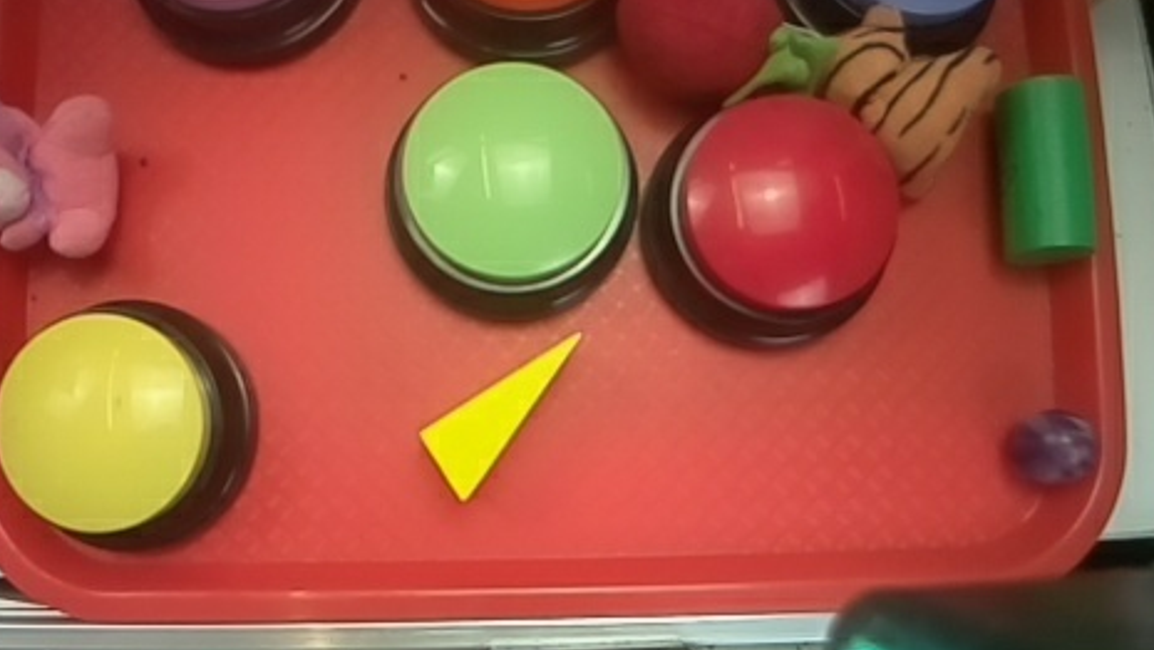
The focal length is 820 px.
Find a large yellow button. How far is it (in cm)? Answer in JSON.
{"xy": [102, 405], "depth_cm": 25.5}
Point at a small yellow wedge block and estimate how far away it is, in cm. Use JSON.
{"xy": [467, 442], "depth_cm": 27.6}
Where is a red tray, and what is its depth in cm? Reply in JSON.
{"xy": [688, 475], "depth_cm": 28.7}
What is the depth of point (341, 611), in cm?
27.7
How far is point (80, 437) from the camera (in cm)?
25.4
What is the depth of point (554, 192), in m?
0.263
